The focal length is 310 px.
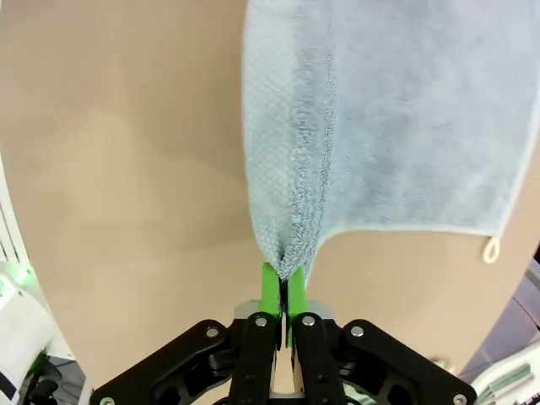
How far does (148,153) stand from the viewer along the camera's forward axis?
19.9 centimetres

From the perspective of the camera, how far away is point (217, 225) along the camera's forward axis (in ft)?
0.752

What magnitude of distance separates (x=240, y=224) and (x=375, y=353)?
0.517 feet

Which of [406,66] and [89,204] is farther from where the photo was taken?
[89,204]

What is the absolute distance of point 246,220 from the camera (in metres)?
0.230

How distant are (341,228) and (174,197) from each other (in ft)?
0.435

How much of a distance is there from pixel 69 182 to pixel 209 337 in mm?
180

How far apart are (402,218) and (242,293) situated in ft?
0.505

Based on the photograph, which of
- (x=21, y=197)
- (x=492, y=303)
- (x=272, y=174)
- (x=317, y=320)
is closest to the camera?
(x=317, y=320)

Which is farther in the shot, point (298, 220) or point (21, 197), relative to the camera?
point (21, 197)

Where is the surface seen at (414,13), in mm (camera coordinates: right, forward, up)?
(103, 170, 140)

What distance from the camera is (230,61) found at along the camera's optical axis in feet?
0.583

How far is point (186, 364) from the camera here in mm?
87

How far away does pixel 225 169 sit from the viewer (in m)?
0.210

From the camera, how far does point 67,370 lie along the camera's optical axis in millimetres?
1498

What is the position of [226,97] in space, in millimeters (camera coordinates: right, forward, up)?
(-29, 188, 72)

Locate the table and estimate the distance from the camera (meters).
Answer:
(126, 169), 0.201 meters

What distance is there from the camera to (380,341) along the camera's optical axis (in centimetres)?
9.3
